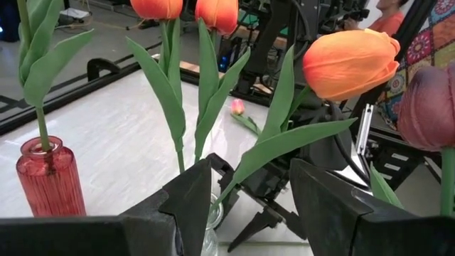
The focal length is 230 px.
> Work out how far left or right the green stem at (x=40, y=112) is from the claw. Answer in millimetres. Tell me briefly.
Approximately 184 mm left.
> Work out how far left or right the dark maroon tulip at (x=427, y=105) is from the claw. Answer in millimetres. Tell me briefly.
Approximately 85 mm right.
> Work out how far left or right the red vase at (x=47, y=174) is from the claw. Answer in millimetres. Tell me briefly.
Approximately 204 mm left.
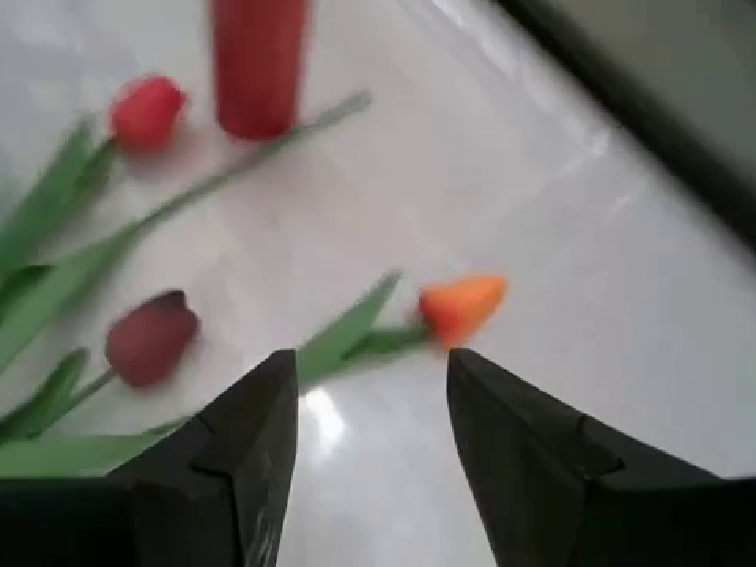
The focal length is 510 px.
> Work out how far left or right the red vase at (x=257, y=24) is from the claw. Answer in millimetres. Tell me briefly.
Approximately 43 mm left.
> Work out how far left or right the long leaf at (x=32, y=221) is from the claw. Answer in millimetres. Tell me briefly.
Approximately 164 mm left.
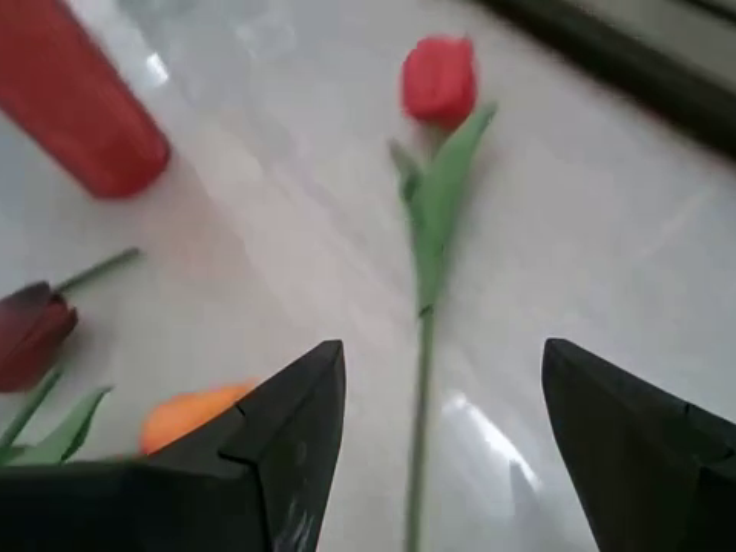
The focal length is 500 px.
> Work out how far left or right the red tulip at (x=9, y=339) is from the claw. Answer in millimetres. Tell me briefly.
Approximately 173 mm left.
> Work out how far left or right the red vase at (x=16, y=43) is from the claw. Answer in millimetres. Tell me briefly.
Approximately 161 mm left.
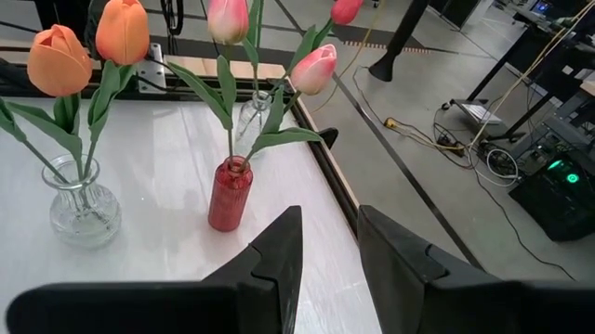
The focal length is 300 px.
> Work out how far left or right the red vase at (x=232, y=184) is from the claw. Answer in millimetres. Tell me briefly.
Approximately 103 mm left.
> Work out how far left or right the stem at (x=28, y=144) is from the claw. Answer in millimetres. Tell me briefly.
Approximately 258 mm left.
